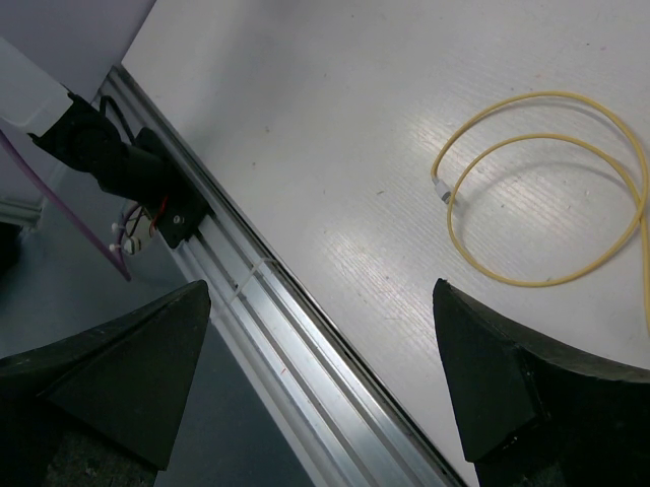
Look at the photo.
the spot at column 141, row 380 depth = 9.9 centimeters
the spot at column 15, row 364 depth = 7.4 centimeters
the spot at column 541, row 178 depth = 27.6 centimeters
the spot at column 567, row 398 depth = 6.1 centimeters
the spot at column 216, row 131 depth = 48.0 centimeters
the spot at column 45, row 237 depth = 66.9 centimeters
